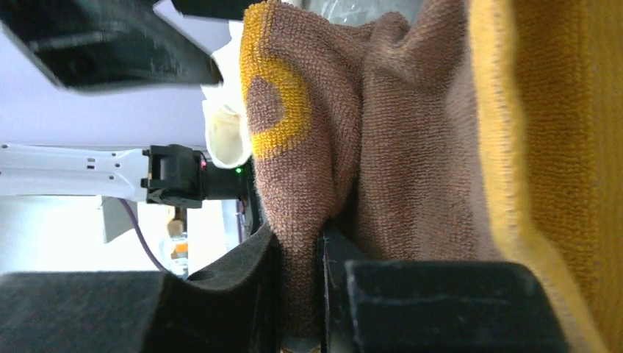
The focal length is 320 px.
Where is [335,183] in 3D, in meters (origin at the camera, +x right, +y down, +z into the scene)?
(0.007, 0.003, 0.117)

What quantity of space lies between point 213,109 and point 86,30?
0.332m

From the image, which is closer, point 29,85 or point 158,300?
point 158,300

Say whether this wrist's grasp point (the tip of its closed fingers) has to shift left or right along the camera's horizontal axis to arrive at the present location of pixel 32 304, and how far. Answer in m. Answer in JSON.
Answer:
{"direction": "left", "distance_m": 0.023}

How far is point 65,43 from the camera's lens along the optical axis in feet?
0.470

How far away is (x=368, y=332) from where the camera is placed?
3.0 cm

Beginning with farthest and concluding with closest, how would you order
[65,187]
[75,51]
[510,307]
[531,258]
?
1. [65,187]
2. [75,51]
3. [531,258]
4. [510,307]

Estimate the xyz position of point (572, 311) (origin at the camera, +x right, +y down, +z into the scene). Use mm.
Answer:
(55, 29, 68)

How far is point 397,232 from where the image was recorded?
10.9 cm

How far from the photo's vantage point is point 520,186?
0.074 metres

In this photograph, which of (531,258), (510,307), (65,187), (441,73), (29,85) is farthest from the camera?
(29,85)

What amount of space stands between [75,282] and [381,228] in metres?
0.091

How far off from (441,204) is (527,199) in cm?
2.9

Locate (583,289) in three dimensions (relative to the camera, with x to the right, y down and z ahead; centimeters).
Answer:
(6.2, 2.7, 7.3)

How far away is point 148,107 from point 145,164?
319 millimetres

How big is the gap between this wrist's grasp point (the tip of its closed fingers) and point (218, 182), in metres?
0.375

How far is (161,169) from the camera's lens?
450 mm

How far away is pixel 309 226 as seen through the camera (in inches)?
4.19

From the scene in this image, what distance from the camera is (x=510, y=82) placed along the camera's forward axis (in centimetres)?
7.6

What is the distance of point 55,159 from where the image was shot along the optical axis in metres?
0.401

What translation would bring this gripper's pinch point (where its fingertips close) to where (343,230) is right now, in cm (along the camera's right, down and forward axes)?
(1.6, 0.3, -2.7)

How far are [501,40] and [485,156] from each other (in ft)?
0.091

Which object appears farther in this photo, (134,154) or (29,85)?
(29,85)

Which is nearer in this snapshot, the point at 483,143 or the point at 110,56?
the point at 483,143

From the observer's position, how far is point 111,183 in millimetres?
431

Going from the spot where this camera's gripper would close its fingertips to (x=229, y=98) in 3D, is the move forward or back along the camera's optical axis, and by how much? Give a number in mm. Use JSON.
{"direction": "forward", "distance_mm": 265}

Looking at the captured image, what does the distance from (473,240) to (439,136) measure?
1.39 inches
